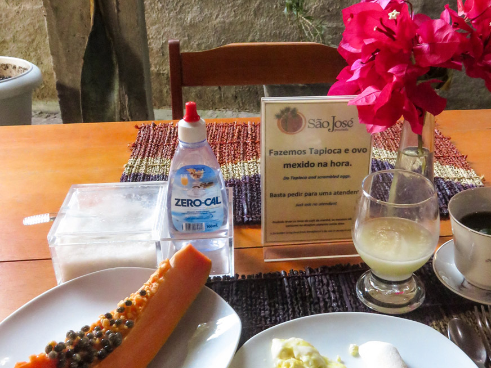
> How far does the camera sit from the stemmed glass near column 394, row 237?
About 25.6 in
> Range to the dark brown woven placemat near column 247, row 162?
About 35.5 in
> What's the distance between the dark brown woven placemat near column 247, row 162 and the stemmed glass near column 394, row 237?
About 12.3 in
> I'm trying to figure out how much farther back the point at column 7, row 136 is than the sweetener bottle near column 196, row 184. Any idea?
About 10.5 in
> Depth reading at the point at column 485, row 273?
About 25.7 in
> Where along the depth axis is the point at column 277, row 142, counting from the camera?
About 27.0 in
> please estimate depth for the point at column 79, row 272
About 26.2 in
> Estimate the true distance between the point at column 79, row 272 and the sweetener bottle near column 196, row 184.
About 5.4 in
